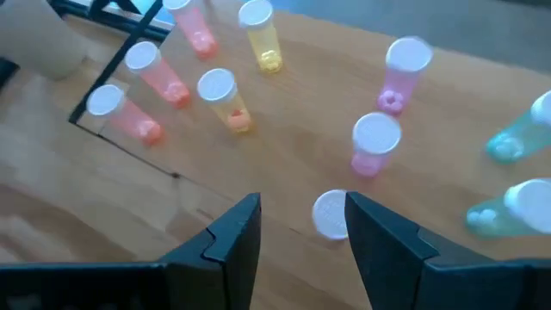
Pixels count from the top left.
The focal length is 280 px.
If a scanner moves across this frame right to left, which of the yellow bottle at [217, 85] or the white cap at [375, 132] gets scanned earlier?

the white cap

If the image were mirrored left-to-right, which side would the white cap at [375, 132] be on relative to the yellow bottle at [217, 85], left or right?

left

